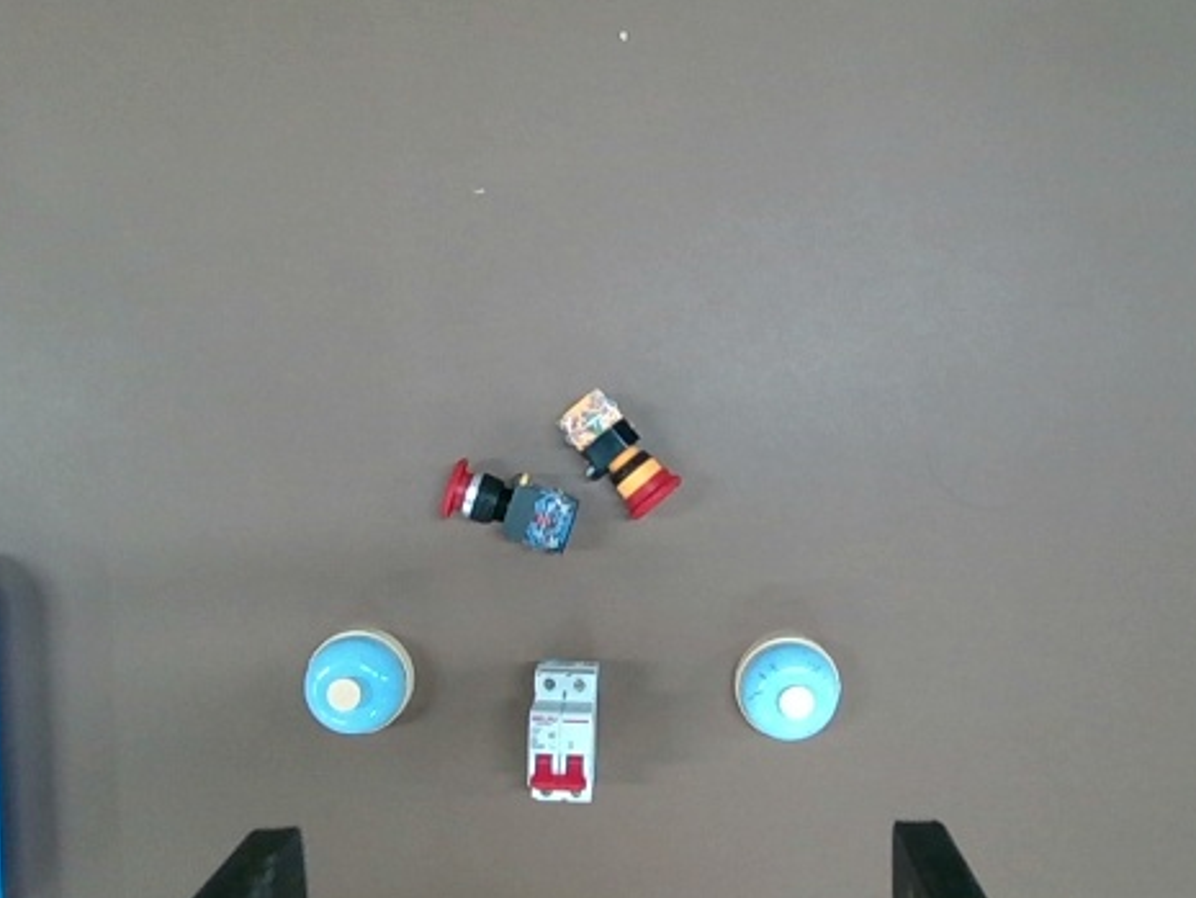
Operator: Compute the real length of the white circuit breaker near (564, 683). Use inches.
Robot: Approximately 3.1 inches.
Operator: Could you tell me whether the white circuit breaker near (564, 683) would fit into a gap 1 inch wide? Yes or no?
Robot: No.
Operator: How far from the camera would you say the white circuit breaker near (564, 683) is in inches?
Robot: Approximately 22.8 inches.
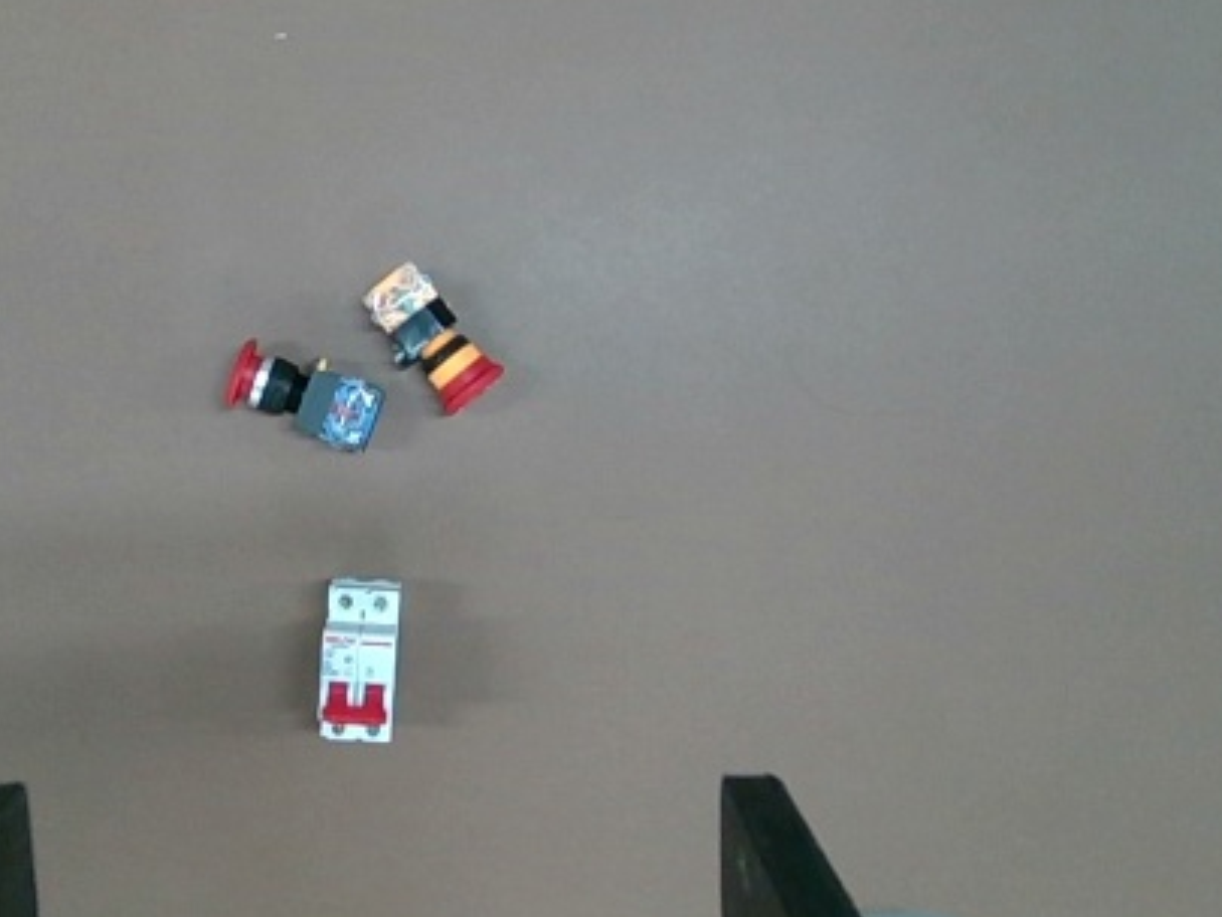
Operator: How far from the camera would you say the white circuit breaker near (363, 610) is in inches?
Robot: Approximately 22.9 inches.
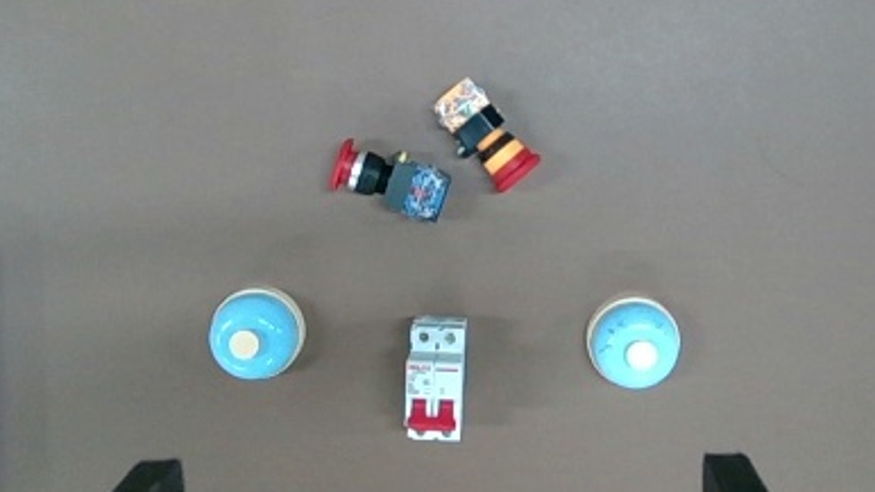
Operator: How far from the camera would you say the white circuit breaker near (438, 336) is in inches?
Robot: Approximately 22.9 inches.
